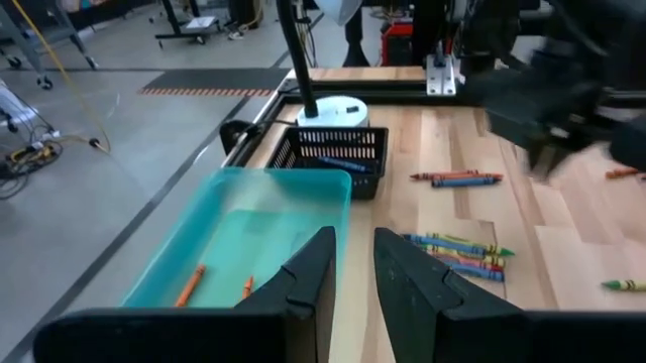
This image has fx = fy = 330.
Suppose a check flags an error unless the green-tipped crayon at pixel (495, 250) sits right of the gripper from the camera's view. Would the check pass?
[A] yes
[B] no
A
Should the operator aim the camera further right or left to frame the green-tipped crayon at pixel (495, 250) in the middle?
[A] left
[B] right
B
